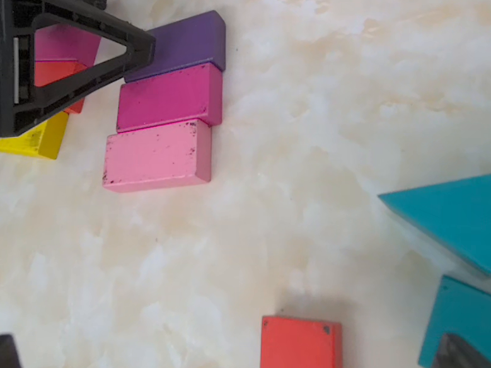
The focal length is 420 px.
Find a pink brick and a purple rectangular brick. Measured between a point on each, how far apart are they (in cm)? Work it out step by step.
Pink brick: at (161, 156), depth ≈ 21.9 cm
Purple rectangular brick: at (190, 40), depth ≈ 23.4 cm
Gap in the image plane ≈ 6.0 cm
Depth gap = 23.4 − 21.9 = 1.5 cm
Distance = √(gap in the image plane² + depth gap²) = √(6.0² + 1.5²) = 6.2 cm
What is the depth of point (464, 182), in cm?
14.0
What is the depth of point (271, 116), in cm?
21.4
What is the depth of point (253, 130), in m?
0.22
